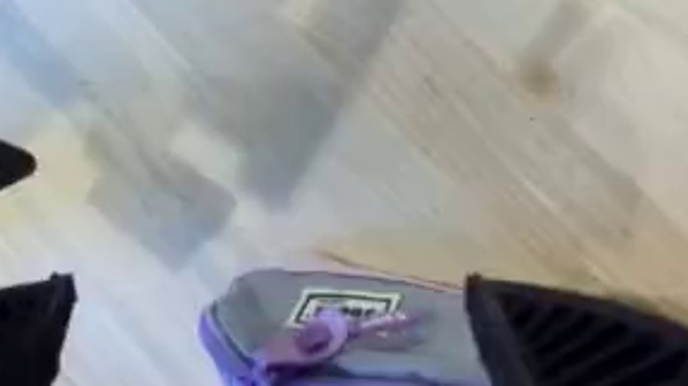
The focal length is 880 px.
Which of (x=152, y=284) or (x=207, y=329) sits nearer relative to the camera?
(x=207, y=329)

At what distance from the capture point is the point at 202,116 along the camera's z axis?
40.8cm

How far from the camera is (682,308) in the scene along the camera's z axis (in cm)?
33.2

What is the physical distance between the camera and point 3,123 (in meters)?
0.450

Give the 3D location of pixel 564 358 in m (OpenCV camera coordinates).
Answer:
(0.037, 0.028, 0.151)

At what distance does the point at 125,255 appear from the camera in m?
0.417

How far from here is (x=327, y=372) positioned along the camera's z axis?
0.277 metres

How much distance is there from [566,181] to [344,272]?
0.095 metres

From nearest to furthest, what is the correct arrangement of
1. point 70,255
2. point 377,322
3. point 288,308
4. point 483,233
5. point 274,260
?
point 377,322
point 288,308
point 483,233
point 274,260
point 70,255

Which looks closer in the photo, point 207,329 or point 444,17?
point 207,329

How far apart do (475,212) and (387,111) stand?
0.187 ft

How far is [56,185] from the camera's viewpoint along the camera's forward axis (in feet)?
1.428

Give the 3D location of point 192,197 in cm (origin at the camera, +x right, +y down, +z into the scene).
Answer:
(-7.1, 0.2, 40.6)

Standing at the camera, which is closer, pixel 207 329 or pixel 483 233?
pixel 207 329

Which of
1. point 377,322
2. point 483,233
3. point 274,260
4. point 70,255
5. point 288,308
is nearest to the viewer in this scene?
point 377,322

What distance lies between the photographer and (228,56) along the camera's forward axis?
1.327ft

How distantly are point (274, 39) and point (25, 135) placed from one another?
14.7cm

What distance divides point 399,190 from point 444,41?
6.4 cm

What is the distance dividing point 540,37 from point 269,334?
0.522 feet

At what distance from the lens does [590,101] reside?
347mm

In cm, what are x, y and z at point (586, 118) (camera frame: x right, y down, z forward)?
(9.2, -2.8, 34.8)

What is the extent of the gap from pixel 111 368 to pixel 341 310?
153mm

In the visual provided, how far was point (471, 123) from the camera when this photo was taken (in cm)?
36.3
